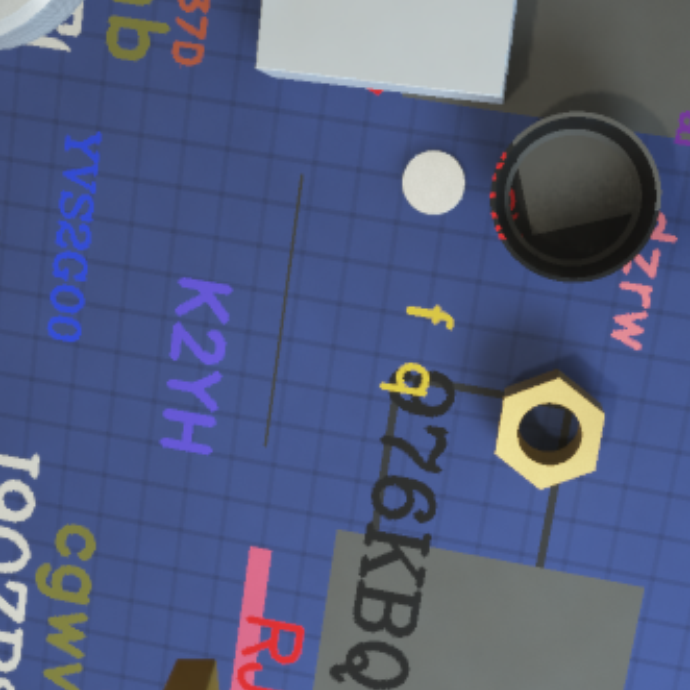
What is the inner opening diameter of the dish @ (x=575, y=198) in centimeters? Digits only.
5
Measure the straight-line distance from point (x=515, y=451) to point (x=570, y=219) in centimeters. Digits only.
8
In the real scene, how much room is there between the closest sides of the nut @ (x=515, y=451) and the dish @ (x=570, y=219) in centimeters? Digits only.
3
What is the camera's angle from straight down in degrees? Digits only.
14
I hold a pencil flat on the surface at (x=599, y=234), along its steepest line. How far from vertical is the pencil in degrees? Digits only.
90
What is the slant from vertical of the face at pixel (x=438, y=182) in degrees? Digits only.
90
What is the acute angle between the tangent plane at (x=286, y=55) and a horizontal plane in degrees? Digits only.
0
